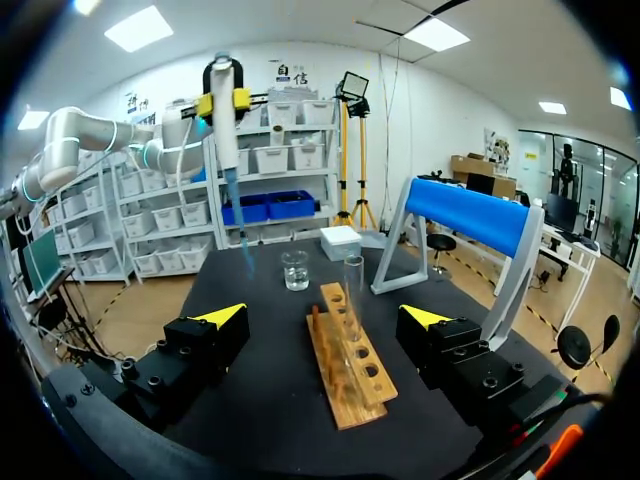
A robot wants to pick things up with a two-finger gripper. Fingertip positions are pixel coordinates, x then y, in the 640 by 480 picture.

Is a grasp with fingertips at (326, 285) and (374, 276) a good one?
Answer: Yes

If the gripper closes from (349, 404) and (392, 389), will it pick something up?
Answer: No

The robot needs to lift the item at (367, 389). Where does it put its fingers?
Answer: [[325, 278], [378, 277]]

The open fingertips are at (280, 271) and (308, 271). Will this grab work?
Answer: Yes

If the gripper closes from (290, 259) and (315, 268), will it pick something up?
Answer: Yes

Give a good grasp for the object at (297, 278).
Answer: [[279, 268], [312, 264]]

